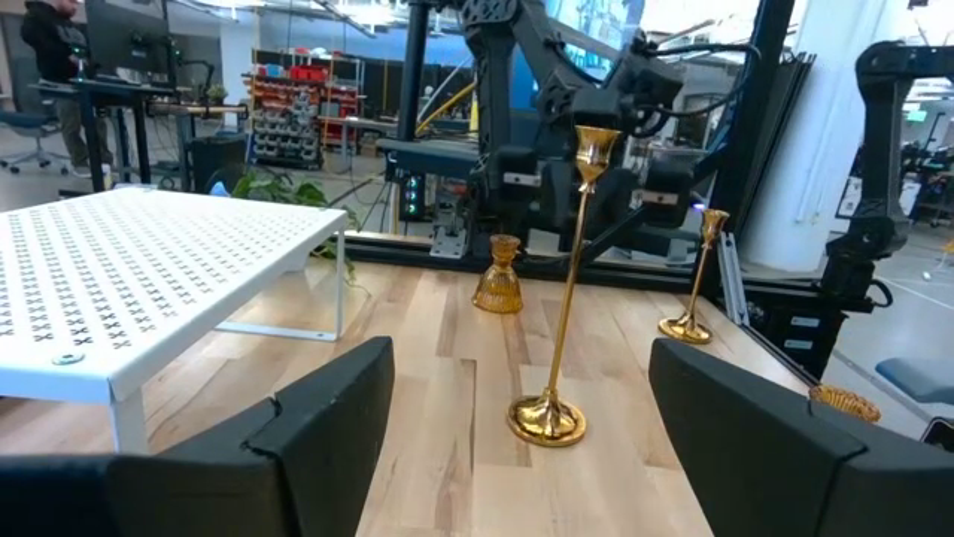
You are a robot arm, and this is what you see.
The tall holder at column 544, row 419 sits 33 centimeters from the gripper's fingertips.
